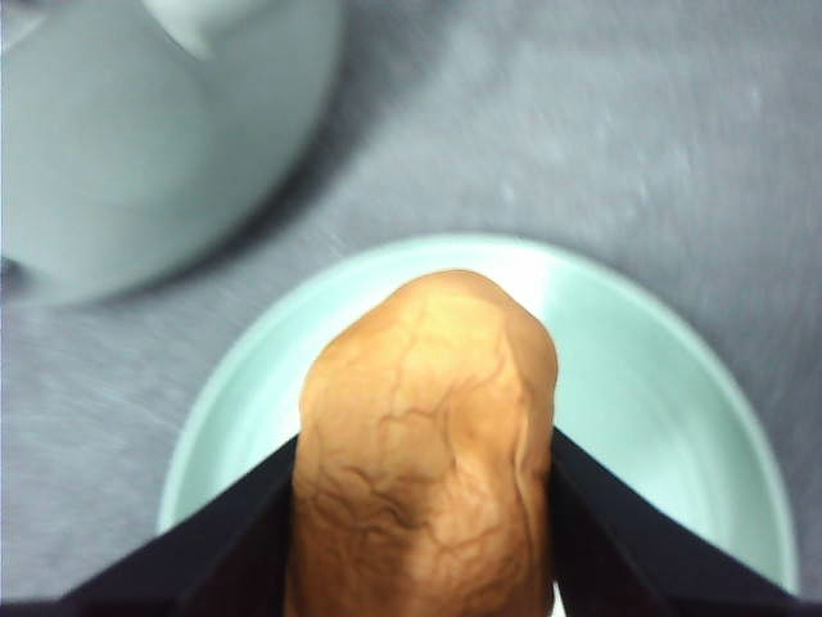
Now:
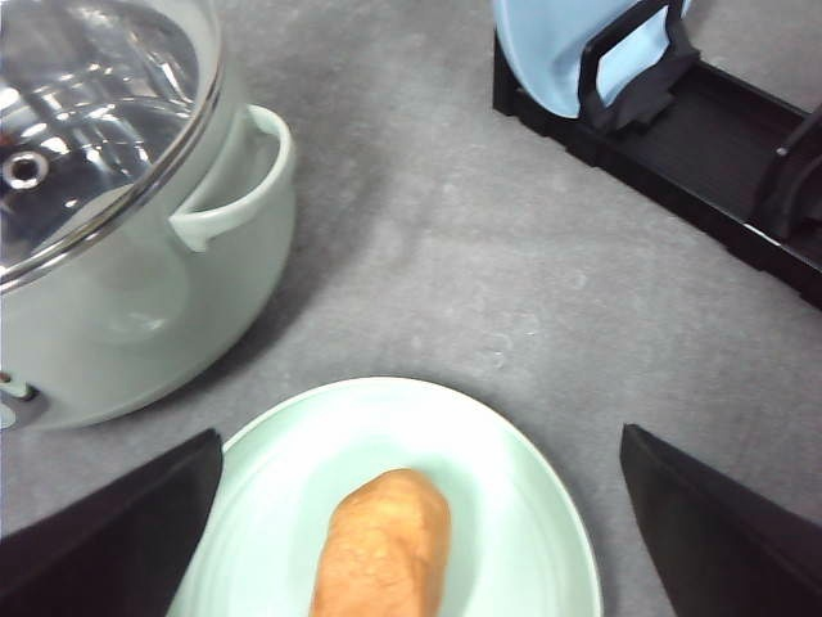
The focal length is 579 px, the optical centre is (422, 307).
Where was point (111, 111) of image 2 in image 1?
out of view
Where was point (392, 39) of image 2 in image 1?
out of view
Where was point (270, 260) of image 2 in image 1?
[306, 73]
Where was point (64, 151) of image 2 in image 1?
out of view
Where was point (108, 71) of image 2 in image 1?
out of view
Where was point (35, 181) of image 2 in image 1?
out of view
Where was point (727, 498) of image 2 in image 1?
on the gripper
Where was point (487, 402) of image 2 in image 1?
[611, 272]
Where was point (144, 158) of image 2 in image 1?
out of view
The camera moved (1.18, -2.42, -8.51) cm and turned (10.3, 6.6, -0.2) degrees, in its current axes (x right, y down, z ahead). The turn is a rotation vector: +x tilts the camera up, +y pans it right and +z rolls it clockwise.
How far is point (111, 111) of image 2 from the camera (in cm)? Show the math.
In image 1: out of view, so can't triangulate
Depth: about 37.2 cm
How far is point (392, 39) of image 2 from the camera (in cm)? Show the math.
In image 1: out of view, so can't triangulate
Depth: about 48.4 cm
